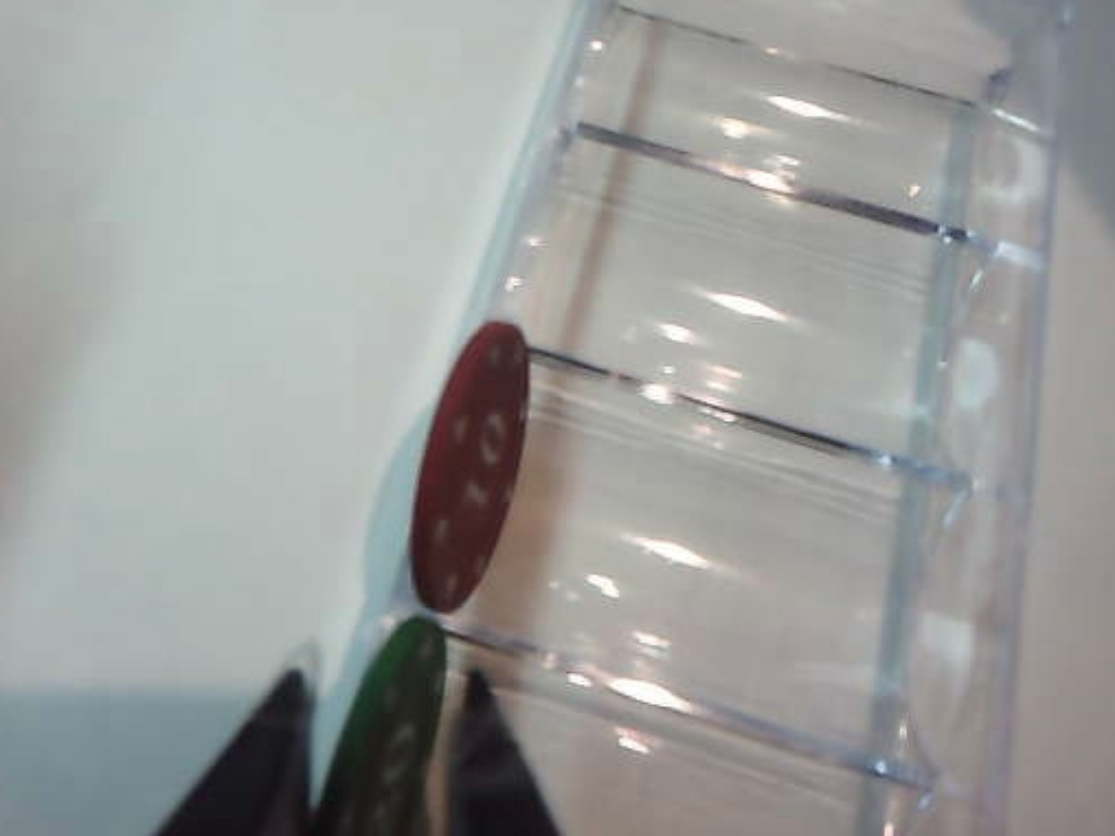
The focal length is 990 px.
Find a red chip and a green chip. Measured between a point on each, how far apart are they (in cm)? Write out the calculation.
Red chip: pixel (468, 475), depth ≈ 12.2 cm
Green chip: pixel (376, 782), depth ≈ 10.6 cm
Gap across the image ≈ 3.2 cm
Depth gap = 12.2 - 10.6 = 1.6 cm
Straight-line distance = √(gap across the image² + depth gap²) = √(3.2² + 1.6²) = 3.6 cm
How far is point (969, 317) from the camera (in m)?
0.17
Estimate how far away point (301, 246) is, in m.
0.17
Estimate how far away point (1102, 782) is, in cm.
13.8
